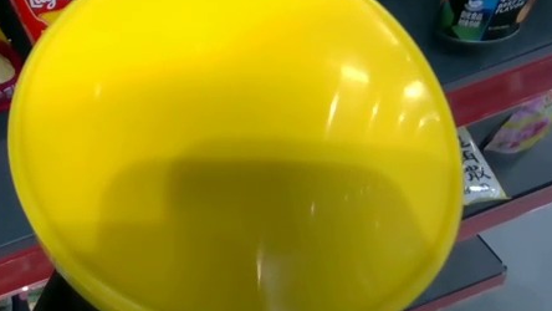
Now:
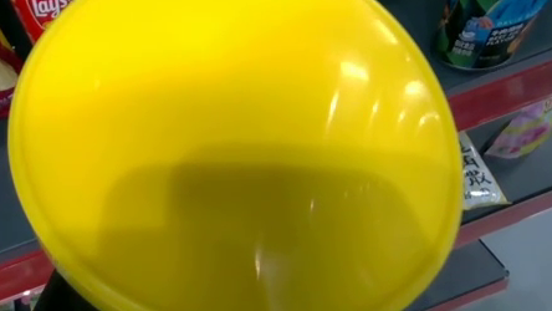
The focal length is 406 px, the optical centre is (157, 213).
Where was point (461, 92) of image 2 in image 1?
[462, 87]
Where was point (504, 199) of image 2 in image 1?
[503, 194]
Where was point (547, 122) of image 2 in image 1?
[547, 117]
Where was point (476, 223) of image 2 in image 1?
[475, 218]
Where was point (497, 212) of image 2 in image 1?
[497, 207]
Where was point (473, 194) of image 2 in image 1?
[472, 189]
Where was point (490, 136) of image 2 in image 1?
[490, 131]
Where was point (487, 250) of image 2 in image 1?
[486, 246]
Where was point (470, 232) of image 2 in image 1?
[469, 227]
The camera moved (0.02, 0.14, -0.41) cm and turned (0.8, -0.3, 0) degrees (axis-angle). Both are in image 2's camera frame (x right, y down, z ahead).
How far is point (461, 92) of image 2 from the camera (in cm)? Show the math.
In image 1: (462, 87)
Lens distortion: too large to triangulate
Depth ~ 34.2 cm
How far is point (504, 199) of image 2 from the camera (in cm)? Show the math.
In image 1: (503, 194)
Lens distortion: too large to triangulate
Depth ~ 72.2 cm
